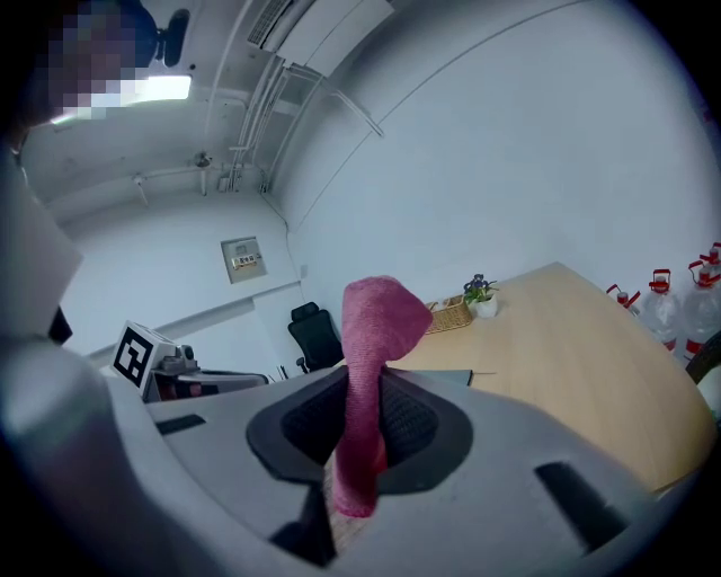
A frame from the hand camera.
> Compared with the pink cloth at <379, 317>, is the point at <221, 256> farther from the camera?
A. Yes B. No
A. Yes
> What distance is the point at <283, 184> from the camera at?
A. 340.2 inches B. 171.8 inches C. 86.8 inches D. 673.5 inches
C. 86.8 inches
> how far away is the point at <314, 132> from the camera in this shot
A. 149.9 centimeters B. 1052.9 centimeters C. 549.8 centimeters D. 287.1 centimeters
A. 149.9 centimeters
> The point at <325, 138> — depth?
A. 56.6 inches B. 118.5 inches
A. 56.6 inches
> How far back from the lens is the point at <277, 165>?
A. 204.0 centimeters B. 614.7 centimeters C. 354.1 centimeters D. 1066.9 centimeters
A. 204.0 centimeters
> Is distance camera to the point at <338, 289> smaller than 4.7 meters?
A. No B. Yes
B. Yes
